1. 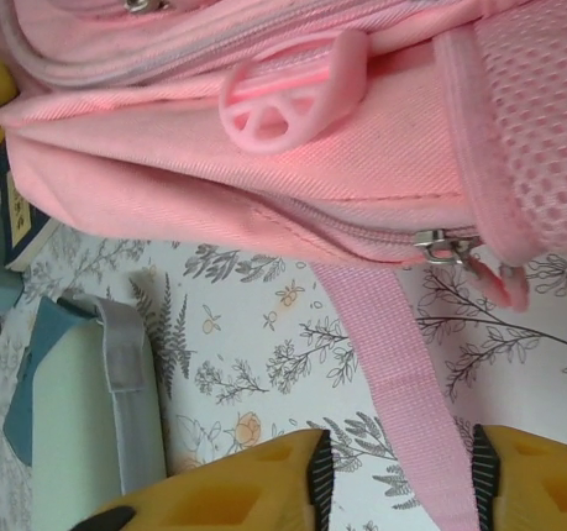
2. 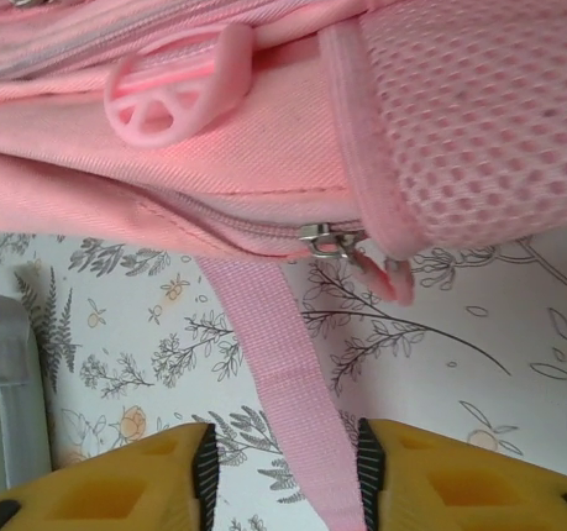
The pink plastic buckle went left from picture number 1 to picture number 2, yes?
Yes.
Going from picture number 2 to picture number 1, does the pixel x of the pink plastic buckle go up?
Yes.
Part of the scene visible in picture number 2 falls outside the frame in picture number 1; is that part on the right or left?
Right.
